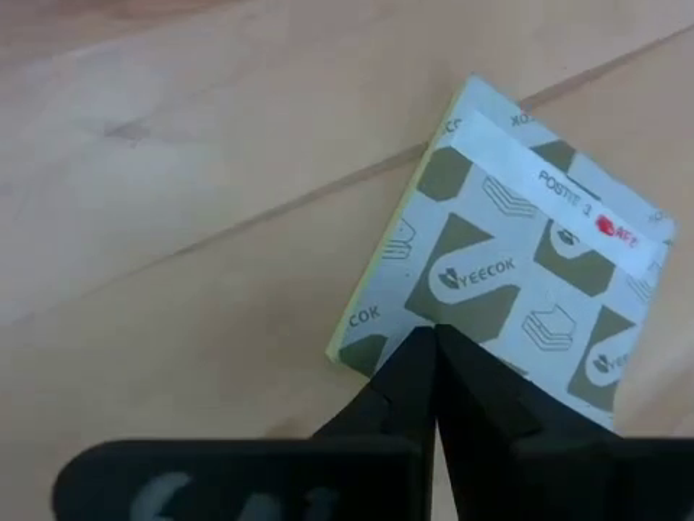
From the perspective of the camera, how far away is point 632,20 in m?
0.103

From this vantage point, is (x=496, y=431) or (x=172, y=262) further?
(x=172, y=262)

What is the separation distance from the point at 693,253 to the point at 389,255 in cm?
7.8

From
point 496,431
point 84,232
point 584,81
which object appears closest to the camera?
point 496,431

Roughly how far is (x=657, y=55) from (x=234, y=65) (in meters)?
0.096

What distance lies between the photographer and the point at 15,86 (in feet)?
0.259

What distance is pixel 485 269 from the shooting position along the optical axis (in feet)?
0.334

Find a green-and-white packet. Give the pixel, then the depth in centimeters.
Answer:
(519, 310), 10.3 centimeters

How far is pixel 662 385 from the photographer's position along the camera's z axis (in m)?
0.107

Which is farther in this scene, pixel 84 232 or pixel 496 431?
pixel 84 232

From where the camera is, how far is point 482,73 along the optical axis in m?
0.097

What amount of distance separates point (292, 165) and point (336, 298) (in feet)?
0.086

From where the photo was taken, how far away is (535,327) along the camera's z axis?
0.339ft

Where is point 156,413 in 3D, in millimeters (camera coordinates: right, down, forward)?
(-32, 26, 82)

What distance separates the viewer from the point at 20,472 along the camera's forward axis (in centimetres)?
7.9

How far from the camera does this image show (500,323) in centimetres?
10.2

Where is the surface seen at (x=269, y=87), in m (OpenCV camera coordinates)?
(-0.014, -0.032, 0.087)
